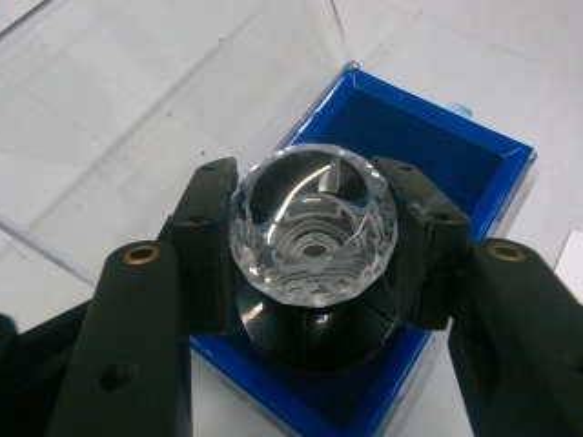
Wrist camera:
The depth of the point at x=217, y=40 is 8.3 inches.
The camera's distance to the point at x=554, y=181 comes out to 6.5 inches.
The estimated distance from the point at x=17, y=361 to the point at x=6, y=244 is 5.2 inches.
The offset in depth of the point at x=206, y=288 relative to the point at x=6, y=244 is -3.2 inches.
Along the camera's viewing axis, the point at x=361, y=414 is 4.7 inches out.
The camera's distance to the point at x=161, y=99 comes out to 7.7 inches.
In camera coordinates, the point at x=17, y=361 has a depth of 2.4 inches.
